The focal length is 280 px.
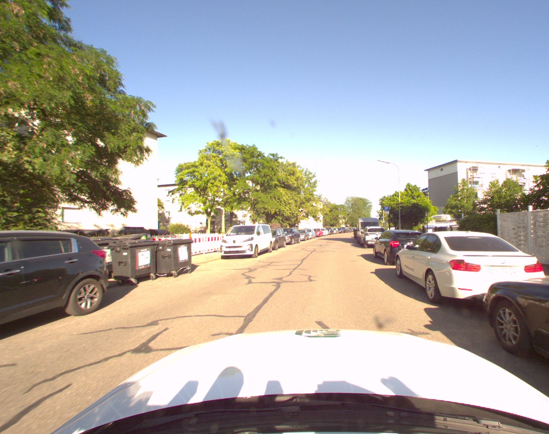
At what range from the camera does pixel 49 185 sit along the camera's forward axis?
10374mm

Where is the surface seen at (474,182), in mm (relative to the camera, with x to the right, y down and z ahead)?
(46928, -8124, 59413)

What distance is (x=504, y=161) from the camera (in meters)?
60.3

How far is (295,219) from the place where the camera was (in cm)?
5943

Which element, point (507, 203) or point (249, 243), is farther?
point (507, 203)

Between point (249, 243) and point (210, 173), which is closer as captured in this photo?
point (249, 243)

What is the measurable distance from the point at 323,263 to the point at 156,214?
29552 mm

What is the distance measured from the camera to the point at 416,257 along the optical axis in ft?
20.3

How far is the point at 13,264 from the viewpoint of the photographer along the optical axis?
4757mm

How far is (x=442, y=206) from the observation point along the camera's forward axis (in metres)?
55.7

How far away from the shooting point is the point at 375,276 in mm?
8161

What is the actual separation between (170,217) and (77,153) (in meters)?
68.5

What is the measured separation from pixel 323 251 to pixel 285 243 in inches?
257

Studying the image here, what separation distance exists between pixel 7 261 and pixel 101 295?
1.74 m

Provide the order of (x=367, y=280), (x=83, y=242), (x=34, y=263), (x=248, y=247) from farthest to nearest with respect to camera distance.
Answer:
1. (x=248, y=247)
2. (x=367, y=280)
3. (x=83, y=242)
4. (x=34, y=263)

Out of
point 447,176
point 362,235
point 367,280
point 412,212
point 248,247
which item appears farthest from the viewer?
point 447,176

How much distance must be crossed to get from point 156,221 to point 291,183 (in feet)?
86.8

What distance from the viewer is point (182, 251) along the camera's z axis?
10.4 m

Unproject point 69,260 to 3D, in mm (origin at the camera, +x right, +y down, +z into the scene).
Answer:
(-3639, 781, 5611)

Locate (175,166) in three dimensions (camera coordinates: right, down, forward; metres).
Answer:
(-15.62, -8.04, 48.01)

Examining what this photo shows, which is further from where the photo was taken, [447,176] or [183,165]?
[447,176]

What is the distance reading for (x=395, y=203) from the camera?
3132 cm

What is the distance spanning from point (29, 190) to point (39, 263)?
5.95m
